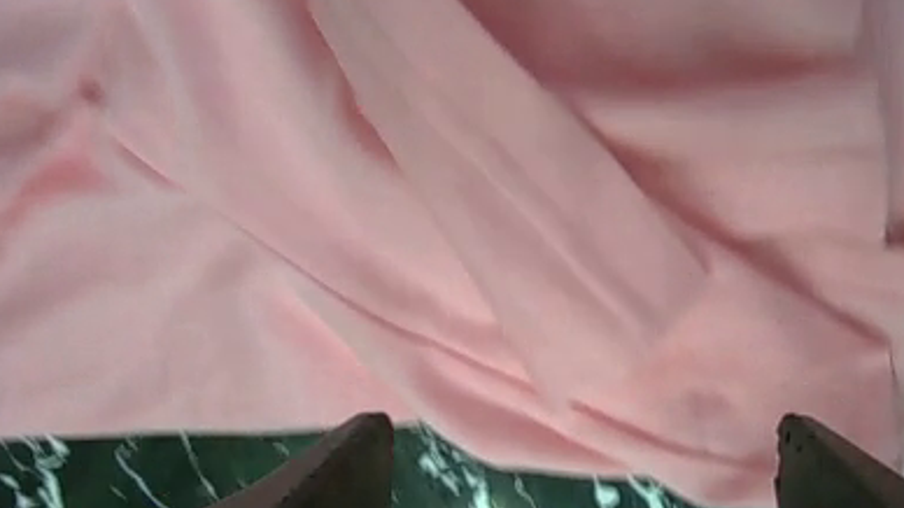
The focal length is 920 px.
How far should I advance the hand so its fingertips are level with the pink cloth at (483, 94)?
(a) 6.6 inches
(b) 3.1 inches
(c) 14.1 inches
b
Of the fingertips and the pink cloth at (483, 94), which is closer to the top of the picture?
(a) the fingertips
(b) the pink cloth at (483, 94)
b
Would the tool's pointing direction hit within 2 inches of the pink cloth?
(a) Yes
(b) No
a
